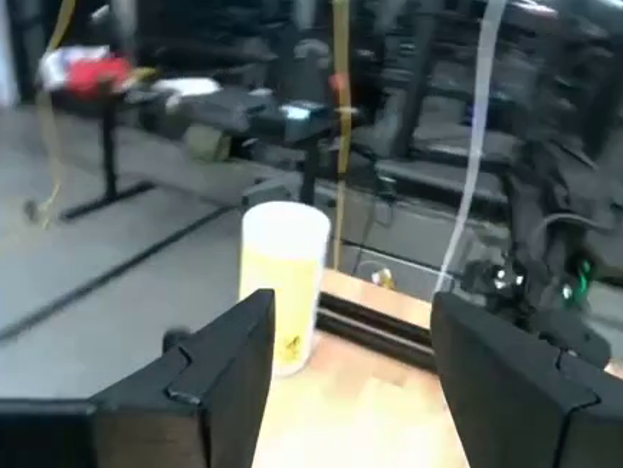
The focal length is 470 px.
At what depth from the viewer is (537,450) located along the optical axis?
0.064 meters

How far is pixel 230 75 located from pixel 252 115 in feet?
5.705

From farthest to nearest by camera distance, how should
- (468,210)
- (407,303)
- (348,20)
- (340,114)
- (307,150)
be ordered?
(348,20), (340,114), (307,150), (468,210), (407,303)

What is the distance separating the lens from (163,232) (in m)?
2.737

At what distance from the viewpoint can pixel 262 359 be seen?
0.294 feet

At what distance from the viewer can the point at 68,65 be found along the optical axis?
2309mm

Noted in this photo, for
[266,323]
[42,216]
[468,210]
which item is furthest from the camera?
[42,216]

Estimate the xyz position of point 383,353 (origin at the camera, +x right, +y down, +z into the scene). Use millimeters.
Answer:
(108, 179, 702)

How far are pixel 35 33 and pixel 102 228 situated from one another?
2.723 meters

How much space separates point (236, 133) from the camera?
209.6 centimetres

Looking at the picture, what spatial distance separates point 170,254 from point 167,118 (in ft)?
2.423

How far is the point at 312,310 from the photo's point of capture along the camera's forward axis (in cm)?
61.5

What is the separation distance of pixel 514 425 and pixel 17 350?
2096 millimetres

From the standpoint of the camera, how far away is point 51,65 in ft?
7.572

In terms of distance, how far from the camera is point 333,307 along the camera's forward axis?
77.0cm

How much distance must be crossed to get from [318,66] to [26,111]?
316.2 centimetres

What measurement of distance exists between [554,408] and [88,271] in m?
2.504

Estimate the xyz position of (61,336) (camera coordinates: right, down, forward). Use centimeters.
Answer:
(-101.2, 41.2, 186.9)

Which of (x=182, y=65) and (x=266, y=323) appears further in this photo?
(x=182, y=65)

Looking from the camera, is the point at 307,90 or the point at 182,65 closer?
the point at 307,90

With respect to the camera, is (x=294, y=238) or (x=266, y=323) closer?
(x=266, y=323)

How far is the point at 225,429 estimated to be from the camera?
6.8 cm

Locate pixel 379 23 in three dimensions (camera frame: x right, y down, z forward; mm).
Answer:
(449, -1399, 3077)
